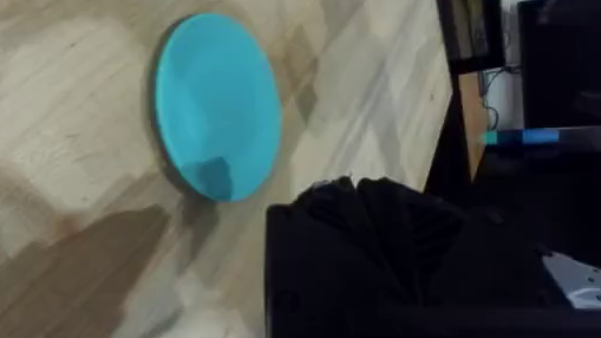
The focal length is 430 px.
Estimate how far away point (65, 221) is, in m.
0.18
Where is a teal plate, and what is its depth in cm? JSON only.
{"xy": [216, 92], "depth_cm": 26.1}
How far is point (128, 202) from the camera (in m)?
0.21
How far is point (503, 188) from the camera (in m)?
1.99
